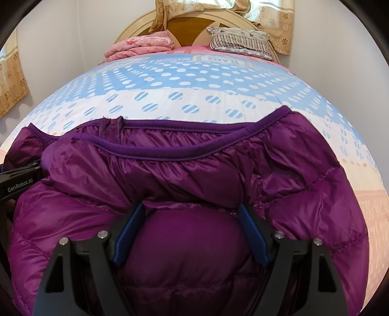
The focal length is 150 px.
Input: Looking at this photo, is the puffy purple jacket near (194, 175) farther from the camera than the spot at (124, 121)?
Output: No.
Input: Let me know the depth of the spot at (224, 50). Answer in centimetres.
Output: 90.8
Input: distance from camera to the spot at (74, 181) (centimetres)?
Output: 9.2
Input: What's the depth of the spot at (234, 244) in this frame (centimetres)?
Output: 7.9
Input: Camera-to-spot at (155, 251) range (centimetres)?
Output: 7.1
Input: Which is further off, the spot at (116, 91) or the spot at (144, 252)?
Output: spot at (116, 91)
